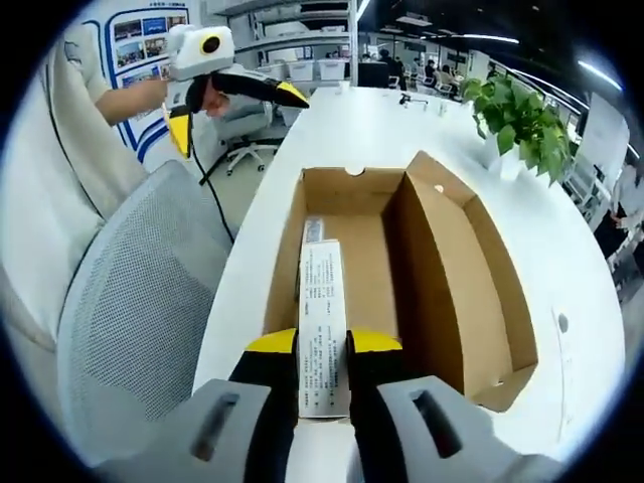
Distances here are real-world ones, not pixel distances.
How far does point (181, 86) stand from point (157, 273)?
0.221 m

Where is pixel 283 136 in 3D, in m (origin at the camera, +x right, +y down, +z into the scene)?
(-0.455, -1.170, 2.212)

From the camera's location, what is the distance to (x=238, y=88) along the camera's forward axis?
19.6cm

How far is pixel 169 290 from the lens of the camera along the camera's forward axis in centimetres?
21.8

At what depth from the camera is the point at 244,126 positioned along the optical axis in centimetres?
173.1

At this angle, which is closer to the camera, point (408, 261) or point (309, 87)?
point (408, 261)

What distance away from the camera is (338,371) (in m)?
0.095

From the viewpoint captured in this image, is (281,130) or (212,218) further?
(281,130)

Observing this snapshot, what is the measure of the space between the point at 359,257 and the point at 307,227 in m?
0.084

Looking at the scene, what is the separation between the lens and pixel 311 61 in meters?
1.629

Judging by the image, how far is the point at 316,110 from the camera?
0.796 meters

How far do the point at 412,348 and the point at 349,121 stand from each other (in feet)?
2.365

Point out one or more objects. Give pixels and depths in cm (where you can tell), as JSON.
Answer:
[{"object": "tabletop", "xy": [342, 121], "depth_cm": 67.7}, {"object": "box", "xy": [403, 272], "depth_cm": 26.4}, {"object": "mesh chair", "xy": [131, 332]}, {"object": "long white carton", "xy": [322, 342], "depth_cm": 10.7}]

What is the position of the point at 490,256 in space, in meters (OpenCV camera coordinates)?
(0.257, 0.028, 0.249)

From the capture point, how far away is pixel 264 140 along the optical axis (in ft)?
7.193

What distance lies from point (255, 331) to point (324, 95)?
1.261 meters

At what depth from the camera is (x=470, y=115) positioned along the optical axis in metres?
0.913
